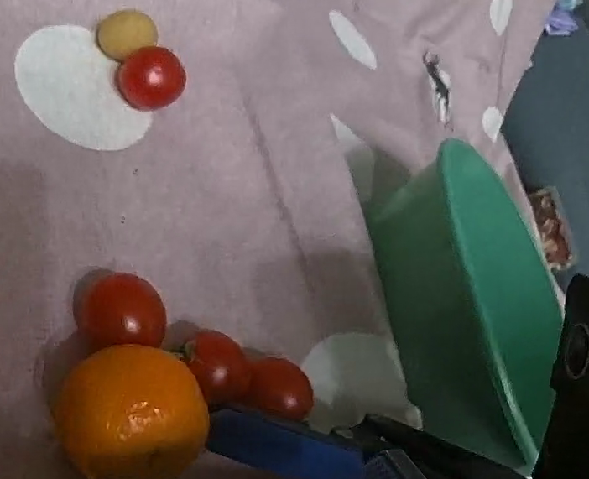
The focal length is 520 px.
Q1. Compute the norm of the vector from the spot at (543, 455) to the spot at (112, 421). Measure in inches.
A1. Around 6 in

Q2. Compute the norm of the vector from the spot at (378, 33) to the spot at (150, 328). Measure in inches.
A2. Around 20 in

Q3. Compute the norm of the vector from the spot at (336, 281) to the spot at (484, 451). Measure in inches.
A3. Around 4 in

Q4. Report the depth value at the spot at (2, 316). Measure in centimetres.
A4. Around 14 cm

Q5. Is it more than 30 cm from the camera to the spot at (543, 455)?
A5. No

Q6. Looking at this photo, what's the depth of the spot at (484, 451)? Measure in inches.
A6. Around 9 in

